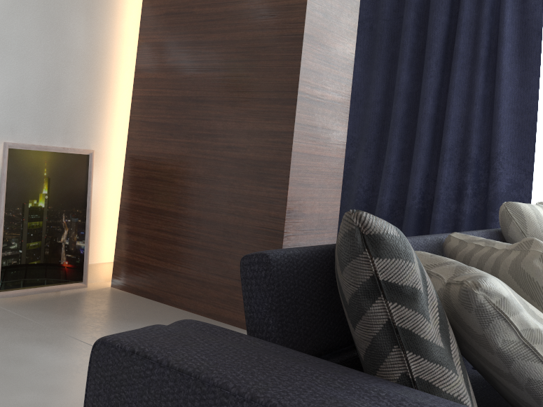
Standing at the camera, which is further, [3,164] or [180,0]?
[180,0]

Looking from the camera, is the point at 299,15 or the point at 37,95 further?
the point at 37,95

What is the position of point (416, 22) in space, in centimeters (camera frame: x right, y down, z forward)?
(96, -119, 400)

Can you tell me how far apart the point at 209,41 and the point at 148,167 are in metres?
0.71

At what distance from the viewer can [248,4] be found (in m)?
2.74

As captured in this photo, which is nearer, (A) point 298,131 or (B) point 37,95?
(A) point 298,131

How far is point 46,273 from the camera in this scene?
3.00 meters

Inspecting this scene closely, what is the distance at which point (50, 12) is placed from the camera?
2869mm

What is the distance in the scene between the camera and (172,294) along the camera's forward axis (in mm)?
3002

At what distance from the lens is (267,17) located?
268 centimetres

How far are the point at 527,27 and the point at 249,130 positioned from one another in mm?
1965

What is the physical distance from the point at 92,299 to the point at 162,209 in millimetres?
528

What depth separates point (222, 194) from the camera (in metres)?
2.82

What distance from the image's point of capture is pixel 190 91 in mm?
2946

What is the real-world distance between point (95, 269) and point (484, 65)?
257 cm

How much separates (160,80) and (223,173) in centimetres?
64

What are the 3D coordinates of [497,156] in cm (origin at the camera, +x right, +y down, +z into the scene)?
(134, -28, 369)

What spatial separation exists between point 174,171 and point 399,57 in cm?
186

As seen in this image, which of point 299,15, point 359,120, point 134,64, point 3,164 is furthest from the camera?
point 359,120

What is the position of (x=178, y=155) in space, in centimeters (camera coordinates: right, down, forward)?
(-45, -23, 299)

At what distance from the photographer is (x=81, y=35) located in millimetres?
3027

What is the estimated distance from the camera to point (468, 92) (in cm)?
381

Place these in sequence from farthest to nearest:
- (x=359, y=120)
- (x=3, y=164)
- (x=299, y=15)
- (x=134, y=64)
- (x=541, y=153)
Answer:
(x=359, y=120) → (x=541, y=153) → (x=134, y=64) → (x=3, y=164) → (x=299, y=15)
